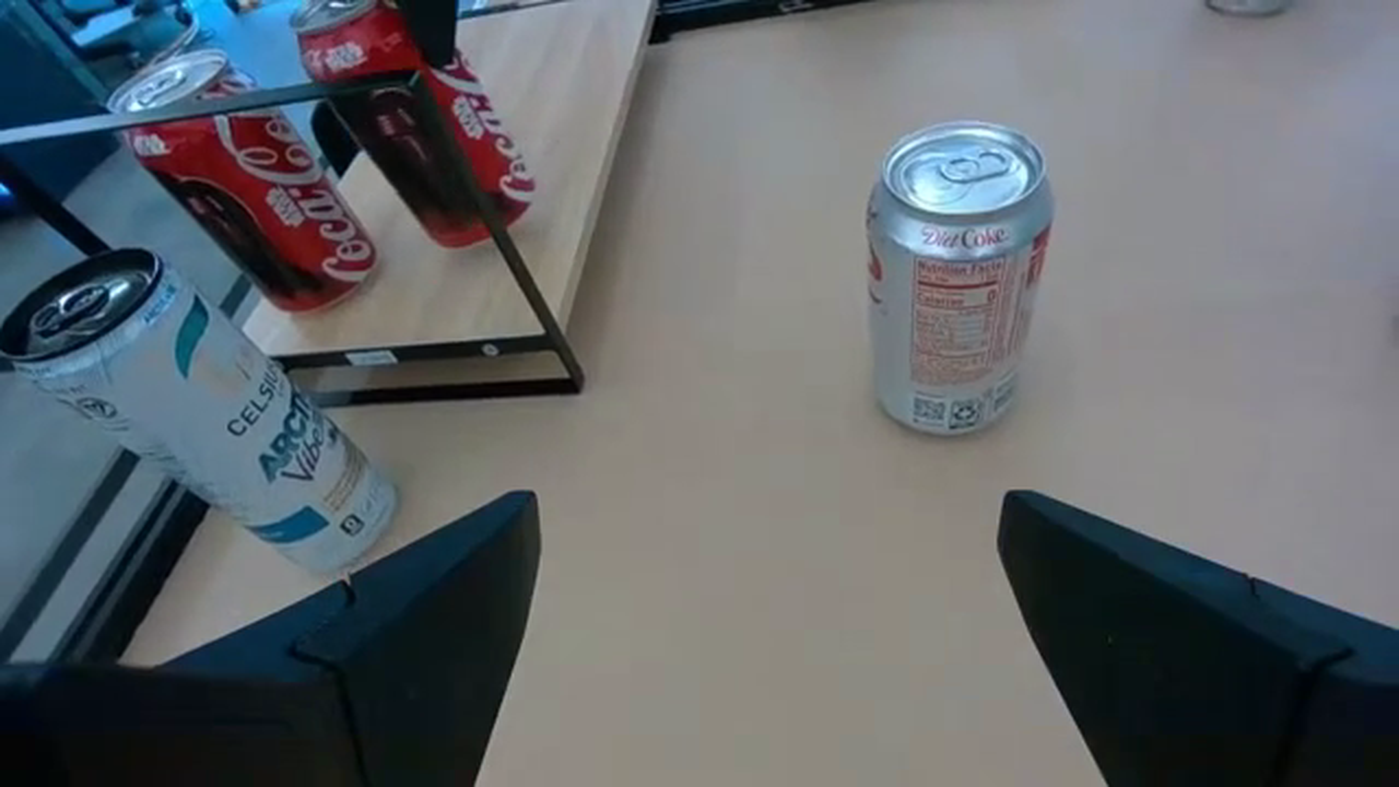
If a cover slid in from the right edge of the image, would the red can near 234,165 be hidden after or before the white can near 958,217?

after

If we cropped this photo down to only its right half, would the white can near 958,217 still be in it?

yes

